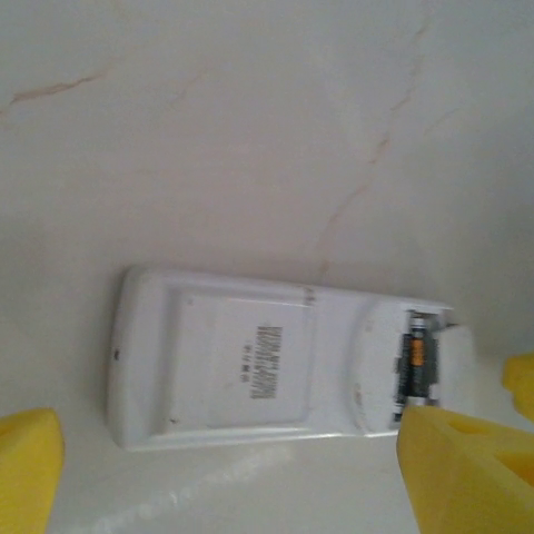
Need to move the gripper away from the dark battery at (x=414, y=368) — which way sideways should it go?
Answer:
Left
Please say whether the white remote control at (x=245, y=361) appears left or right of the dark battery at (x=414, y=368) in the photo.
Answer:
Left
Is 10 cm forward too short, in the sense that the gripper's fingertips would stop short of the dark battery at (x=414, y=368)?
Answer:
No
